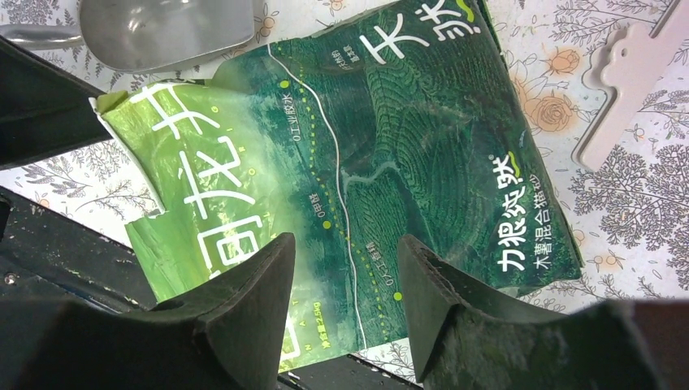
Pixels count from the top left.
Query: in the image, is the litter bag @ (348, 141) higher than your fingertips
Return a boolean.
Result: true
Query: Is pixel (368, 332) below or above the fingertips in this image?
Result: below
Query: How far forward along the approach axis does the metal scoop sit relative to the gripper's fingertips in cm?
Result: 22.6 cm
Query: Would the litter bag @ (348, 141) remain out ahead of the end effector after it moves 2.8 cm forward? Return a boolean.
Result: true
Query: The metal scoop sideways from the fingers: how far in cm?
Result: left 17.7 cm
